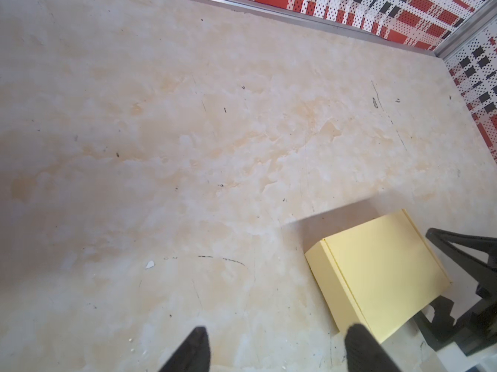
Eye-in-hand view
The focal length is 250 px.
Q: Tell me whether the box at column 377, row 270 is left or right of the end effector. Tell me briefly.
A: Going by the photo, right.
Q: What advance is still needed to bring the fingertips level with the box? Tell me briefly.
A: 0.153 m or so.
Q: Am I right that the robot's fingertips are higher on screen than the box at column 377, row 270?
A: No.
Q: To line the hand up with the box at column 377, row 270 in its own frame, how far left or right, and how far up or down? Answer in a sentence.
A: The gripper should go 0.111 m to the right and 0.105 m down.
